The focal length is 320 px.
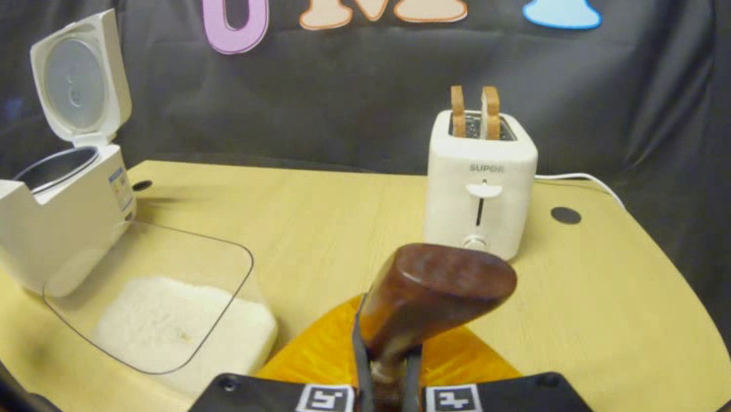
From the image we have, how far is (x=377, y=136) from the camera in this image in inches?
23.40

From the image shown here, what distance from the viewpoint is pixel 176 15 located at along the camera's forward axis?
520mm

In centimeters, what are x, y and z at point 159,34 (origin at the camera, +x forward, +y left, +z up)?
(53.6, 51.6, 44.2)

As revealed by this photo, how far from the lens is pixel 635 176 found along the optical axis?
0.473 m

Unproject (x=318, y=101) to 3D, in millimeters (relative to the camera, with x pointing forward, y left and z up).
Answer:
(583, 94, 229)

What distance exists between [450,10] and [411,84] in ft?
0.565

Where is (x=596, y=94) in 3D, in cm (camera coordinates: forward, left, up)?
(42.9, -41.8, 21.9)

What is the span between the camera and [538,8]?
15.15 inches

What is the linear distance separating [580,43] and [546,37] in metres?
0.069

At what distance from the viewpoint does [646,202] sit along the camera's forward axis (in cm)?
46.7

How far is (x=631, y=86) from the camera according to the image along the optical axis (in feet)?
1.307

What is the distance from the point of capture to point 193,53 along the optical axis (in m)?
0.575

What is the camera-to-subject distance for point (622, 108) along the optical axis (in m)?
0.427

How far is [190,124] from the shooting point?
0.653 m
